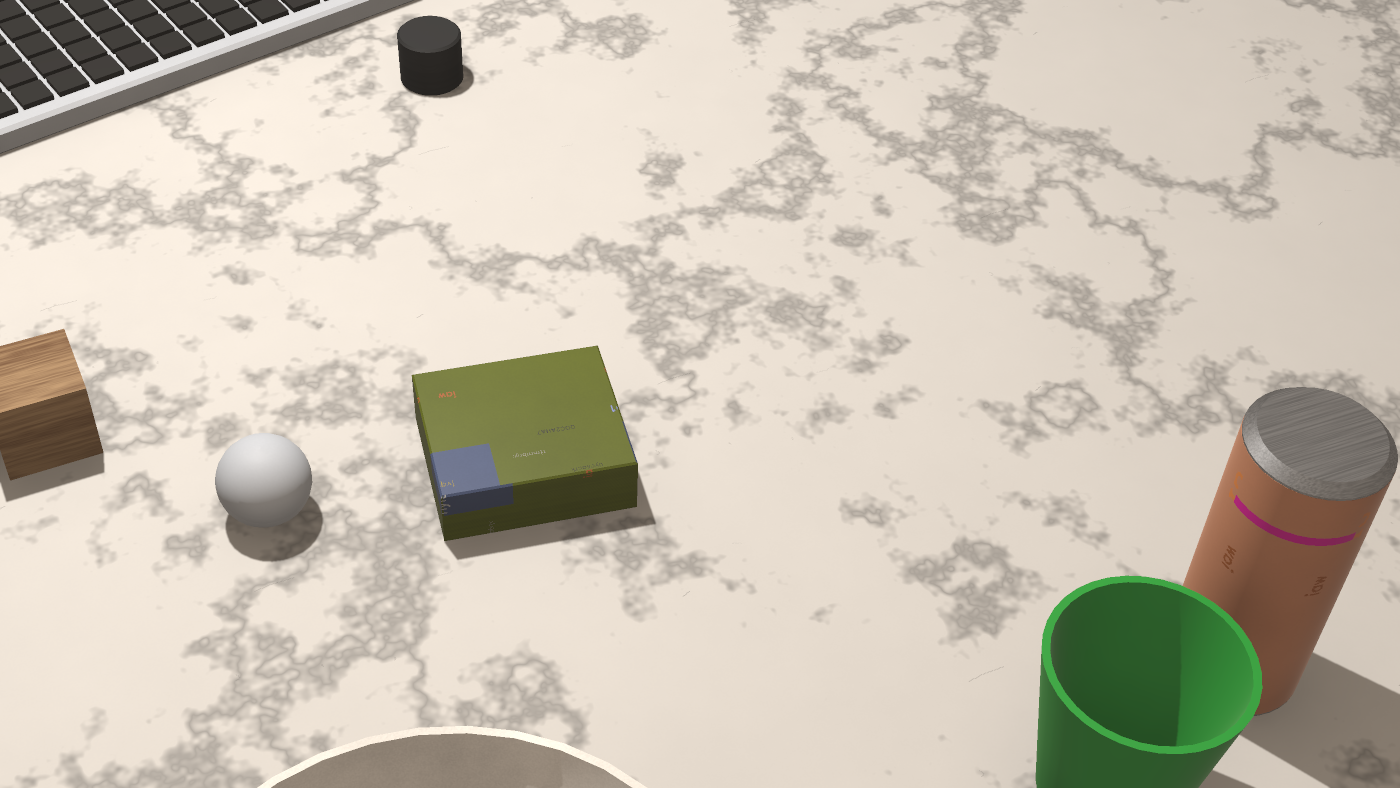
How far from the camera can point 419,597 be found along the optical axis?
73.9 cm

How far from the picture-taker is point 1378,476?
2.053ft

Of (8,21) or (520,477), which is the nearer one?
(520,477)

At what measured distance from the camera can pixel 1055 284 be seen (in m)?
0.889

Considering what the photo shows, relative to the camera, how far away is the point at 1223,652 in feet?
2.144

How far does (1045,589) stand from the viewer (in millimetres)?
756

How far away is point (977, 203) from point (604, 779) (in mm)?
421

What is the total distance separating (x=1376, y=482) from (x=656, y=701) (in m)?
0.273

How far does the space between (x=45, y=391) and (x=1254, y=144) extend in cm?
61.3

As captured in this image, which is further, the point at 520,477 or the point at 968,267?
the point at 968,267

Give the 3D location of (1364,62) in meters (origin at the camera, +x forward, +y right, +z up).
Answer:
(1.032, 0.370, 0.185)

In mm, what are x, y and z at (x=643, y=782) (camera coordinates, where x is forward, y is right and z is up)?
(684, -21, -143)

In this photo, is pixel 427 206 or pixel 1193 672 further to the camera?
pixel 427 206

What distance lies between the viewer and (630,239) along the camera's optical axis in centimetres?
89.9

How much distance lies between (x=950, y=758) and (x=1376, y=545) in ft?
0.725

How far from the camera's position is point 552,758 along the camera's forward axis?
24.50 inches

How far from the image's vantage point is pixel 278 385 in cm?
81.9
